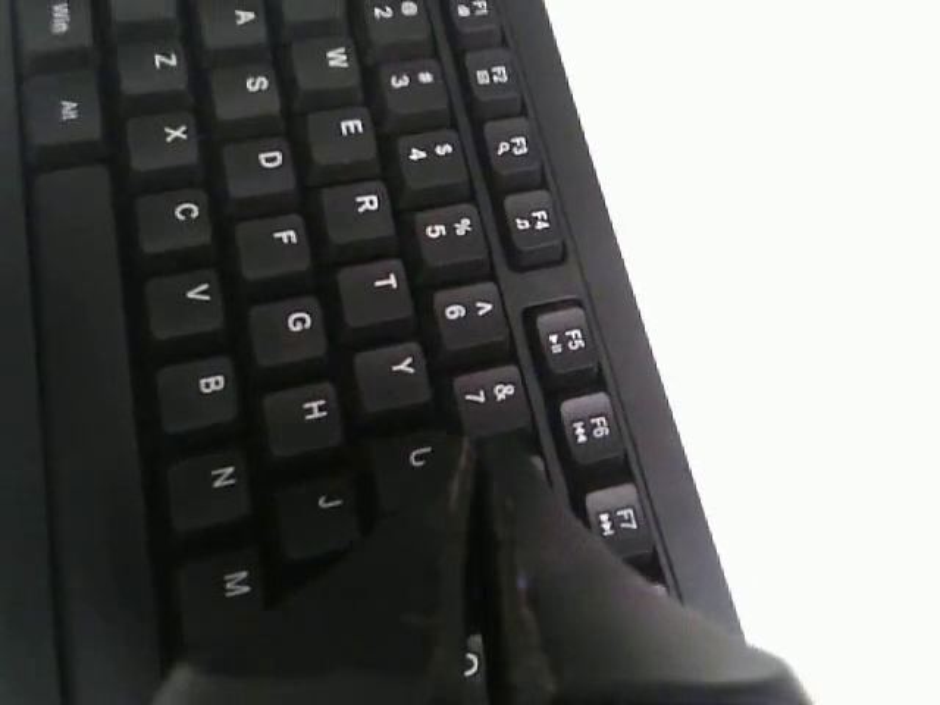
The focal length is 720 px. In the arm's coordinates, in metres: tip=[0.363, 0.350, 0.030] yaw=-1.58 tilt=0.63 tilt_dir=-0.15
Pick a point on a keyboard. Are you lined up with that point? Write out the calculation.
Keyboard: pixel (312, 246)
Spot straight below the gripper: (462, 525)
Gap right in the image ~ -0.034 m
Gap up in the image ~ 0.058 m
Image right, in the arm's axes = (cos(yaw), sin(yaw)) = (cos(-1.58), sin(-1.58)) = (-0.009, -1.000)
Image up, in the arm's axes = (-sin(yaw), cos(yaw)) = (1.000, -0.009)
Move = gap right * image right + gap up * image up = -0.034 * (-0.009, -1.000) + 0.058 * (1.000, -0.009) = (0.058, 0.033) m
Target = tip + move = (0.363, 0.350) + (0.058, 0.033) = (0.421, 0.383) m
Length of the move = sqrt(0.058**2 + 0.033**2) = 0.067 m
Lined up (within 0.02 m)? 0.067 >= 0.02, so no
